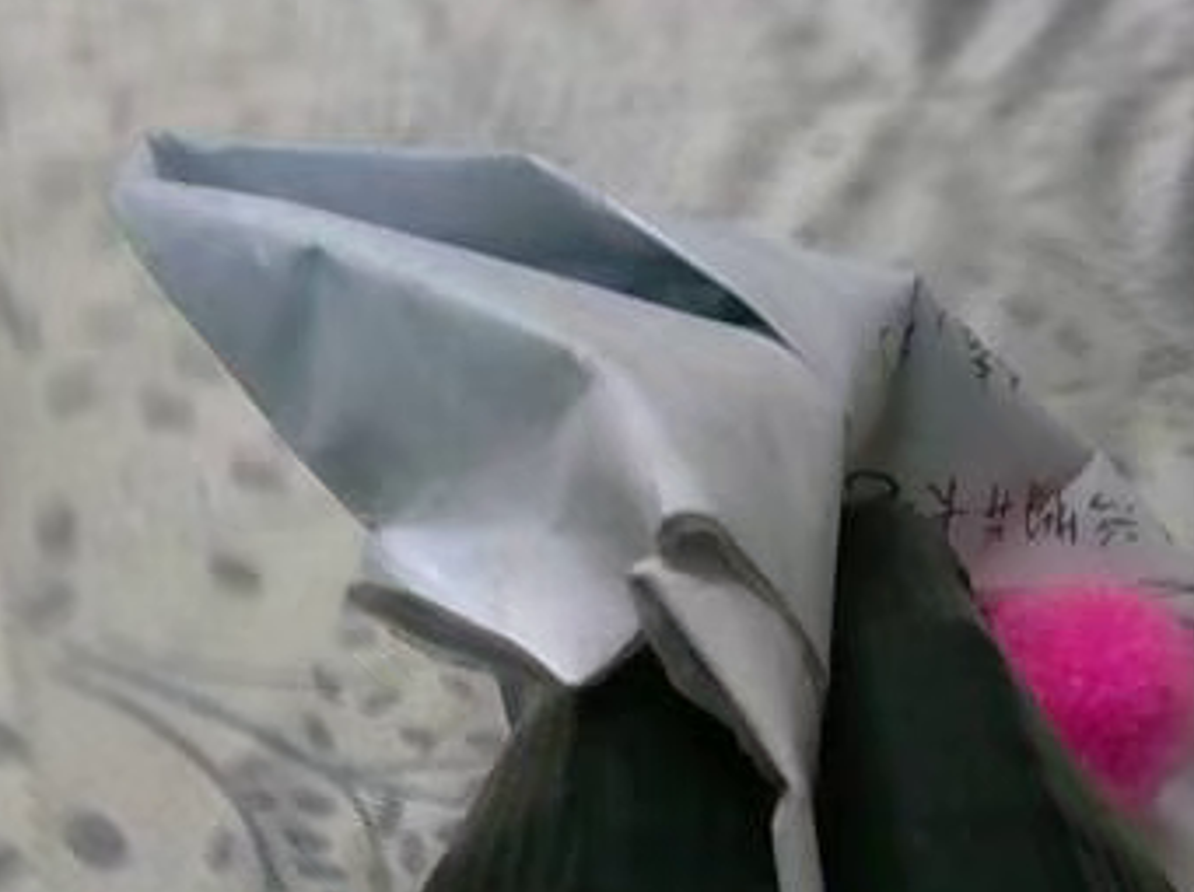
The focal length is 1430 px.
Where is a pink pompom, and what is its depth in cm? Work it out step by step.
Pixel: (1104, 655)
Edge pixels: (1056, 582), (1180, 764)
Size in pixels = √((1180 − 1056)² + (764 − 582)²) = 220 px
True size ≈ 1.8 cm
Distance = focal length × true size ÷ size in pixels = 1430 × 1.8 ÷ 220 = 11.7 cm
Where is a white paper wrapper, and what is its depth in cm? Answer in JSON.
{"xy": [600, 428], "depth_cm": 7.2}
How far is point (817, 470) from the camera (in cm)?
7.8
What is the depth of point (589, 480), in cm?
7.2
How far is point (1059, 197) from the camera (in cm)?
29.5
